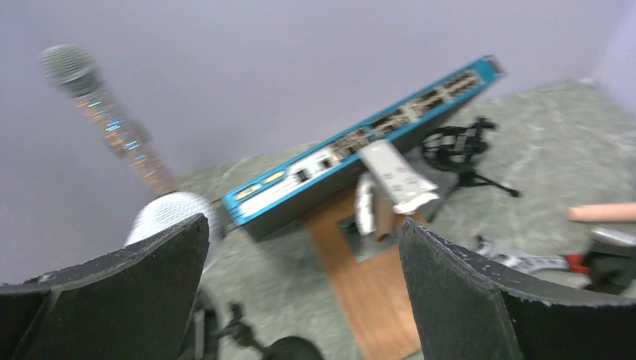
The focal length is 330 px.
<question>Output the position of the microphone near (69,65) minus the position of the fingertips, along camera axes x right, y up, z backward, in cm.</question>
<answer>(-26.6, 14.5, -20.2)</answer>
